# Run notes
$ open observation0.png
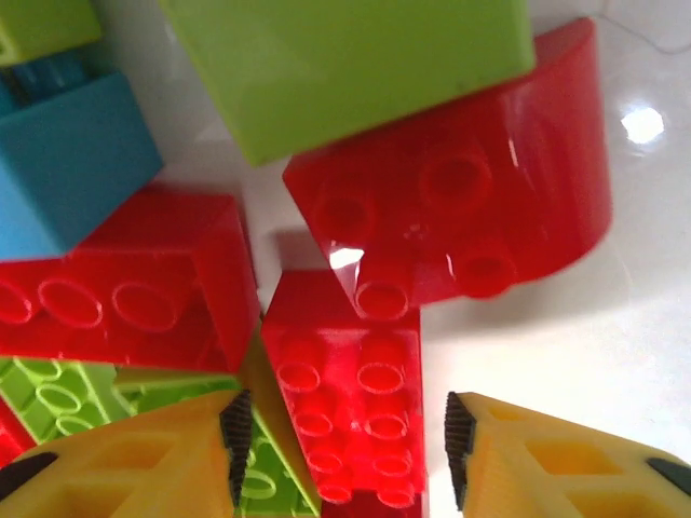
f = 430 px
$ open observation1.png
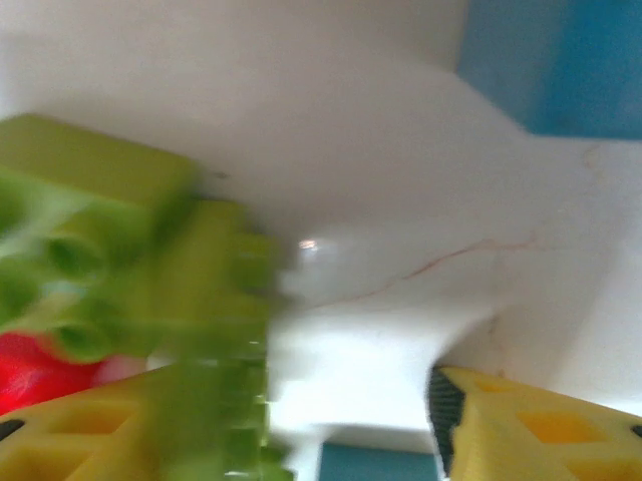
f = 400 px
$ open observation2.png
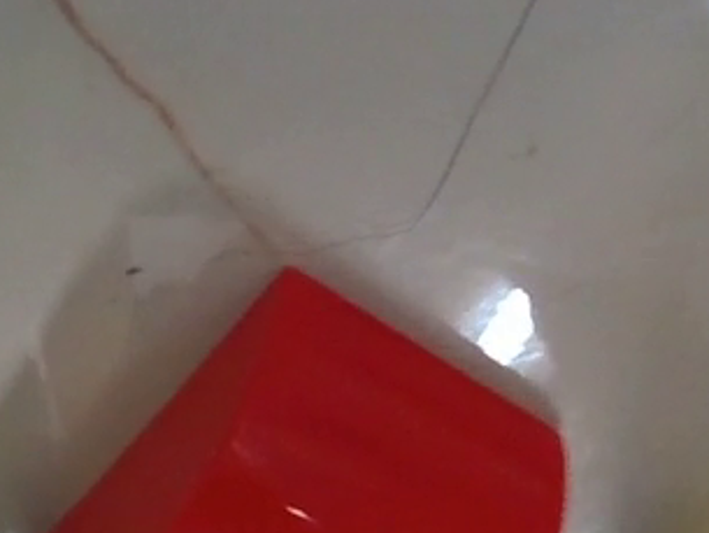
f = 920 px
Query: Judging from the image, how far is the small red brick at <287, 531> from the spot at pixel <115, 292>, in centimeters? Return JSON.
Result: {"estimate_cm": 2.4}
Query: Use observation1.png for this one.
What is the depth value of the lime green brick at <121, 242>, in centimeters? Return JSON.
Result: {"estimate_cm": 5.8}
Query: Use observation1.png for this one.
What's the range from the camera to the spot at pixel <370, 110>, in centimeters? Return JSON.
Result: {"estimate_cm": 6.0}
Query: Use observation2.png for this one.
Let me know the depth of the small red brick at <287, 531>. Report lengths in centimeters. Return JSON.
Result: {"estimate_cm": 6.7}
